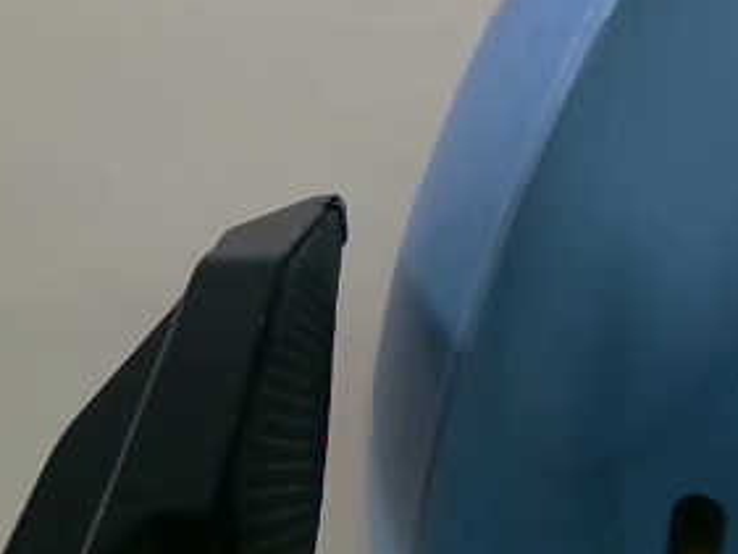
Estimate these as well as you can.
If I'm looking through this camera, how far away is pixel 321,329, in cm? 8.8
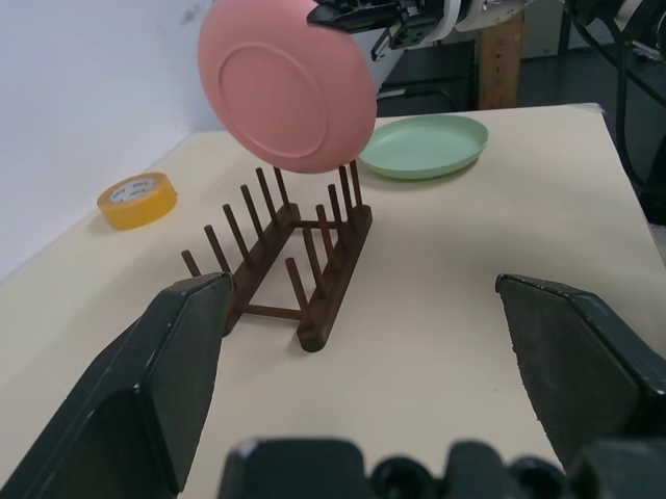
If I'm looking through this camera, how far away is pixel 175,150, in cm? 78.9
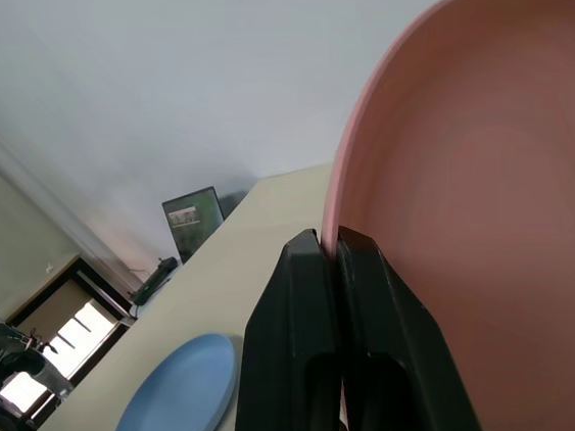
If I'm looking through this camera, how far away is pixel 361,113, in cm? 9.0
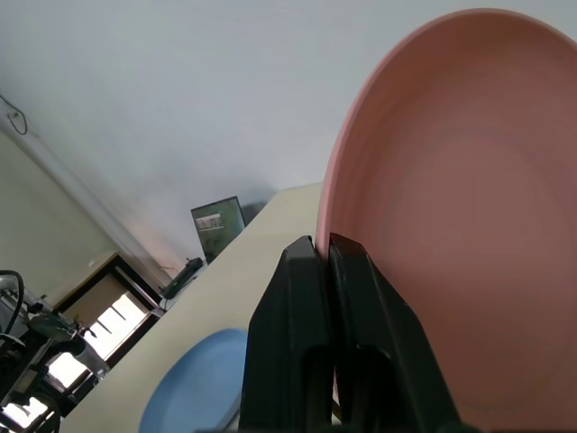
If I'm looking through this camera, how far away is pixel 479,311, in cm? 13.1
